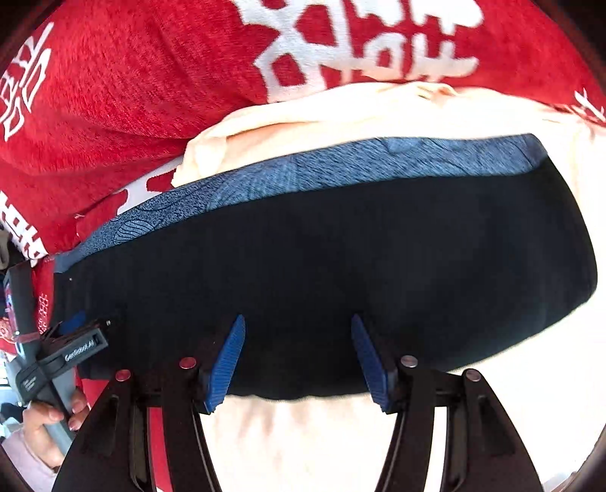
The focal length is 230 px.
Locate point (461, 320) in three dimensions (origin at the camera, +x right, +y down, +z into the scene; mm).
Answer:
(90, 34, 101)

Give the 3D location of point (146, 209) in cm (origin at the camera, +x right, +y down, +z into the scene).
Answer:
(-14.9, -4.8, 19.2)

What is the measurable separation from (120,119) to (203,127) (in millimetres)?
87

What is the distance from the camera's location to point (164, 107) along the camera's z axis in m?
0.150

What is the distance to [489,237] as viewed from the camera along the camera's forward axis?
0.348 ft

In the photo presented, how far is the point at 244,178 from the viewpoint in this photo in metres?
0.159

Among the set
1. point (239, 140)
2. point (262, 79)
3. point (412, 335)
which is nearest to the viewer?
point (412, 335)

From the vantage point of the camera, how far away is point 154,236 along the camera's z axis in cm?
18.5

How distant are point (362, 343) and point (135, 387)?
3.85 inches

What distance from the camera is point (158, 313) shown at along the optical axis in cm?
16.7

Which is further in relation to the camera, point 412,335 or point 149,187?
point 149,187

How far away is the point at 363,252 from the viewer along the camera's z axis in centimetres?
12.6

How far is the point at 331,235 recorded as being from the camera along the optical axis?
0.133m

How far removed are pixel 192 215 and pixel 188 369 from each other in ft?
0.442

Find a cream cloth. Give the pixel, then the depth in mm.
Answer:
(378, 435), 109 mm

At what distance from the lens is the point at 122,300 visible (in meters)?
0.191

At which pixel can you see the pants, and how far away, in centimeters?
(341, 257), 12.9 centimeters

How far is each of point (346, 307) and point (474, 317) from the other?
75mm

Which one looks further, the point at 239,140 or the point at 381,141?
the point at 239,140
